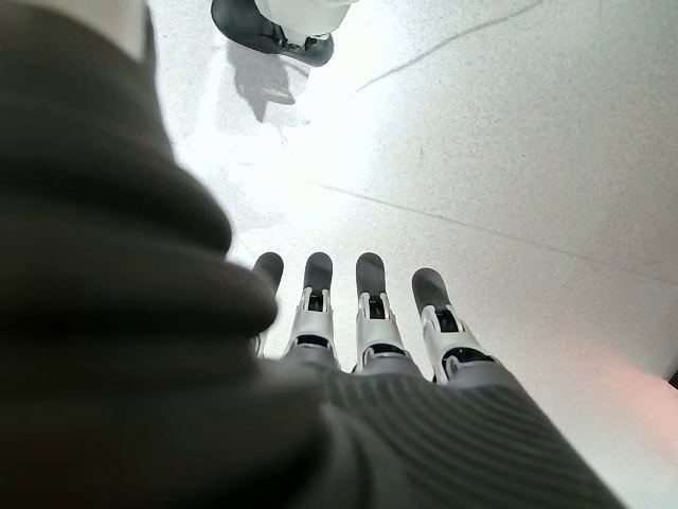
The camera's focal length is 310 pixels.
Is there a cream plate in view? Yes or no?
no
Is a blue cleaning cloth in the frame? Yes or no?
no
What's the distance to the floor at pixel column 509, row 139 from the camera position in centimeters? It may not be in the frame, in which case answer n/a.
about 56.2cm
If I'm looking through this camera, how far away is the point at column 333, row 53 in centimeters?
about 51.3cm
